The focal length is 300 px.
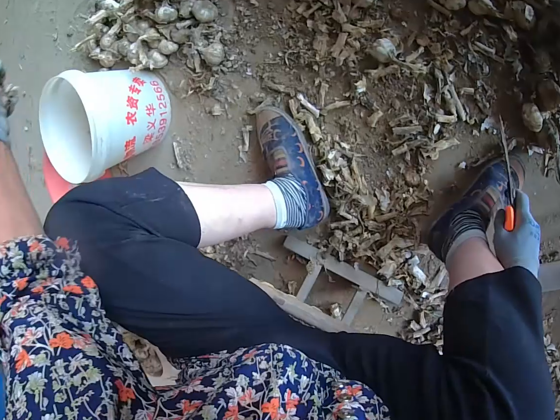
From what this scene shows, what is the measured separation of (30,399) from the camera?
11.7 centimetres

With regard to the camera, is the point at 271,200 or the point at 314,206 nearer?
the point at 271,200

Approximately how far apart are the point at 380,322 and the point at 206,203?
1.621 feet

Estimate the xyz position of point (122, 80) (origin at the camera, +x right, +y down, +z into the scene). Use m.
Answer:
(-0.313, -0.282, 0.528)

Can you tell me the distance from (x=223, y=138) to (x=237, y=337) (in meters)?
0.421

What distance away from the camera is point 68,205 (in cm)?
31.5

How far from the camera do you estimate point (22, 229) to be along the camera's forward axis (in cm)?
22.7

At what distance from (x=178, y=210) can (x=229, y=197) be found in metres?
0.089

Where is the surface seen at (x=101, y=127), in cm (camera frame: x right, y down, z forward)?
(-32.3, -16.5, 47.7)

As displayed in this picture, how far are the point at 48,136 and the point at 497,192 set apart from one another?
92.5 centimetres

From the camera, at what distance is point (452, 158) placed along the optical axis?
46.3 cm

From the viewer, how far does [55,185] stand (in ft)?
2.737

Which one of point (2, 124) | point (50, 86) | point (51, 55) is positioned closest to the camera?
point (2, 124)

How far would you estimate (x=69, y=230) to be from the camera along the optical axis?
0.978 ft

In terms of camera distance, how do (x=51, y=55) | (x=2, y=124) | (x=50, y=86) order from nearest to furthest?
(x=2, y=124) → (x=50, y=86) → (x=51, y=55)

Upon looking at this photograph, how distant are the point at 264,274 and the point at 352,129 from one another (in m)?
0.402

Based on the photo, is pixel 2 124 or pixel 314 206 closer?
pixel 2 124

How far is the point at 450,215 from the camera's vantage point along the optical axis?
44.6 cm

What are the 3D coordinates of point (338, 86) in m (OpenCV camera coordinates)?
(0.110, -0.216, 0.493)

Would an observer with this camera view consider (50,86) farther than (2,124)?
Yes

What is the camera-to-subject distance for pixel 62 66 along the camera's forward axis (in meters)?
0.743

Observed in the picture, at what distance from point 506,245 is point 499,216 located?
0.048 metres

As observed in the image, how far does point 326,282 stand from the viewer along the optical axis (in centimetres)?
65.9
